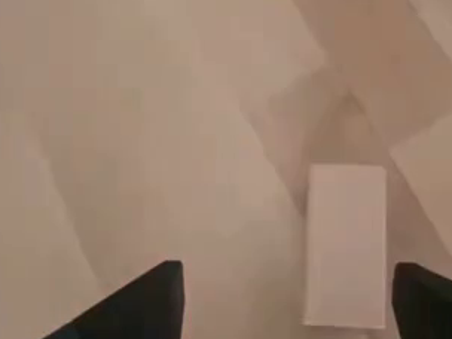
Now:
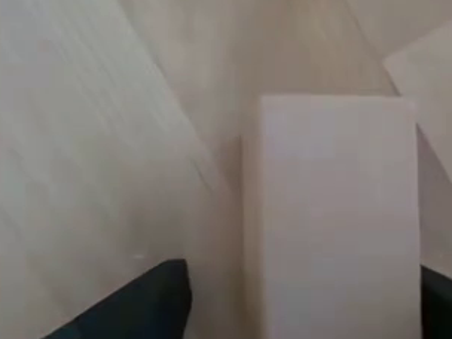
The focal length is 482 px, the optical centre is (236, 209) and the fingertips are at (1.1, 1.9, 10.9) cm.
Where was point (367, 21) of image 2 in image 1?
[381, 129]
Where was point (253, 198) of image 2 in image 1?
[309, 219]
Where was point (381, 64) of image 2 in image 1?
[388, 153]
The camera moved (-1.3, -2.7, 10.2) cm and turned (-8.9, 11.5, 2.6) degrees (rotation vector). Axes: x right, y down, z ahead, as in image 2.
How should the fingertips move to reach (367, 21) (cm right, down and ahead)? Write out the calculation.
Same point in image 1: (381, 129)
Lens distortion: small
Corrected for the turn = (381, 129) rotated by (8.9, -11.5, -2.6) degrees = (278, 49)
Shift in x = 278 - 367 = -89 px
Pixels from centre = 278 - 236 = 42 px
Depth = (focal length · move right - pixels from centre · move ahead) / shift = (482 · (-1.3) - 42 · 10.2) / (-89) = (-626.6 - 428.4) / (-89) = -1055 / (-89) = 11.9 cm
Right of the camera = (x - centre x) · depth / focal length = (367 - 236) · 11.9 / 482 = 3.2 cm
Down from the camera = (y - centre y) · depth / focal length = (21 - 209) · 11.9 / 482 = -4.6 cm
From the fingertips = (right, down, depth) - fingertips = (3.2, -4.6, 11.9) - (1.1, 1.9, 10.9) = (2.1, -6.5, 1.0) cm
If I closed now, would that point be between the fingertips? no
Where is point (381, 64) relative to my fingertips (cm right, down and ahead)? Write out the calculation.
Same point in image 1: (388, 153)
Lens distortion: small
Corrected for the turn = (388, 153) rotated by (8.9, -11.5, -2.6) degrees = (285, 74)
Shift in x = 285 - 381 = -96 px
Pixels from centre = 285 - 236 = 49 px
Depth = (focal length · move right - pixels from centre · move ahead) / shift = (482 · (-1.3) - 49 · 10.2) / (-96) = (-626.6 - 499.8) / (-96) = -1126.4 / (-96) = 11.7 cm
Right of the camera = (x - centre x) · depth / focal length = (381 - 236) · 11.7 / 482 = 3.5 cm
Down from the camera = (y - centre y) · depth / focal length = (64 - 209) · 11.7 / 482 = -3.5 cm
From the fingertips = (right, down, depth) - fingertips = (3.5, -3.5, 11.7) - (1.1, 1.9, 10.9) = (2.4, -5.4, 0.8) cm
If I closed now, would that point be between the fingertips? no
